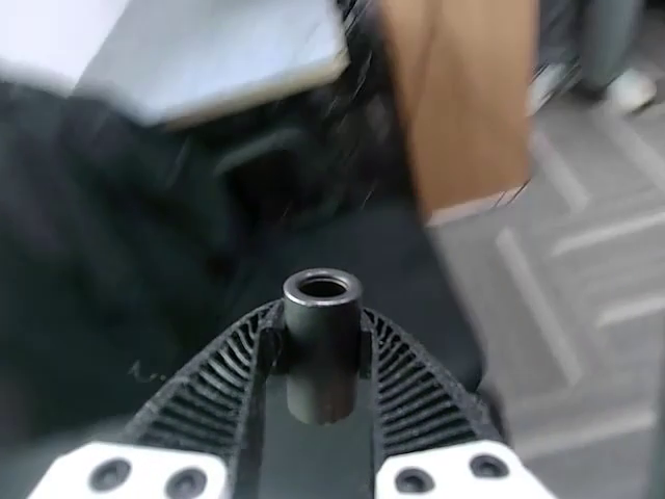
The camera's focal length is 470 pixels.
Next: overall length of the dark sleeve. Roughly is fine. The overall length of the dark sleeve works out to 4 cm.
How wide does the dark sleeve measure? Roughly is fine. For the dark sleeve, the width is 2 cm.
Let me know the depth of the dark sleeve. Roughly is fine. The distance between the lens and the dark sleeve is 12 cm.
